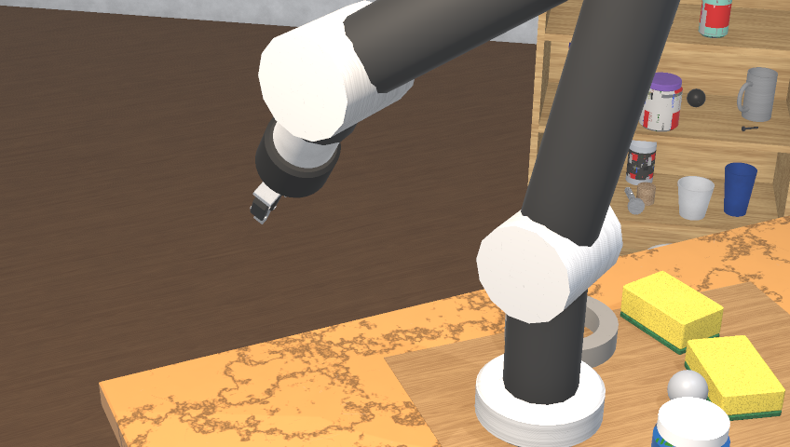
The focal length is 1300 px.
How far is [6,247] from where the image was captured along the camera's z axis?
10.837 feet

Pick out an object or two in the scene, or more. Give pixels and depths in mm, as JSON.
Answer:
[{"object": "ball", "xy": [687, 386], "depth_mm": 1200}]

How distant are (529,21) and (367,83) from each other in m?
3.642

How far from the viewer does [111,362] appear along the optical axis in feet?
9.364

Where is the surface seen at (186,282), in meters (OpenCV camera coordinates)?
(-0.505, 0.144, 3.157)

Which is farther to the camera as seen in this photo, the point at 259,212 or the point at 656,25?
the point at 259,212

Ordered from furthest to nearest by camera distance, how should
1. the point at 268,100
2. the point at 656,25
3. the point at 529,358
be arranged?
1. the point at 529,358
2. the point at 268,100
3. the point at 656,25

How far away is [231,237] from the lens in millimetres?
3360

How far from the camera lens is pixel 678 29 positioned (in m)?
2.822

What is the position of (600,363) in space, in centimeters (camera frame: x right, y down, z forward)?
(20.3, 13.9, 128.6)

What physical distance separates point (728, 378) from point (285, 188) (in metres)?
0.449

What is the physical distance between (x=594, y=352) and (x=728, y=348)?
0.421 feet

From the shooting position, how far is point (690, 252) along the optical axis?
1.487 metres

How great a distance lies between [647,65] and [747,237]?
58.6cm

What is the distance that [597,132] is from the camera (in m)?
1.022

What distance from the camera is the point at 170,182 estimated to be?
3637 millimetres

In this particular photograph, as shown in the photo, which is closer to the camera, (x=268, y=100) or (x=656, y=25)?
(x=656, y=25)

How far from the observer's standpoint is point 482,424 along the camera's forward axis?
1.191 m
